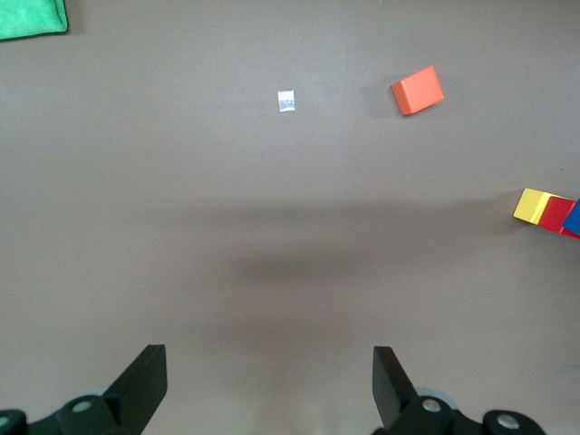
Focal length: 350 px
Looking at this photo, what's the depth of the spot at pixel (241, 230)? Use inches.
23.1 in
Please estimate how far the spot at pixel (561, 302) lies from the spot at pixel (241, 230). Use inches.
22.7 in
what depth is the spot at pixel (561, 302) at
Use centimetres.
61.6 cm
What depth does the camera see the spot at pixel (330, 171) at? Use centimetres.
56.1 cm
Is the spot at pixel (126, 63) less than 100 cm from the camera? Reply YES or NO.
YES
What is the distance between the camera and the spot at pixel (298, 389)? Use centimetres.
66.6 cm
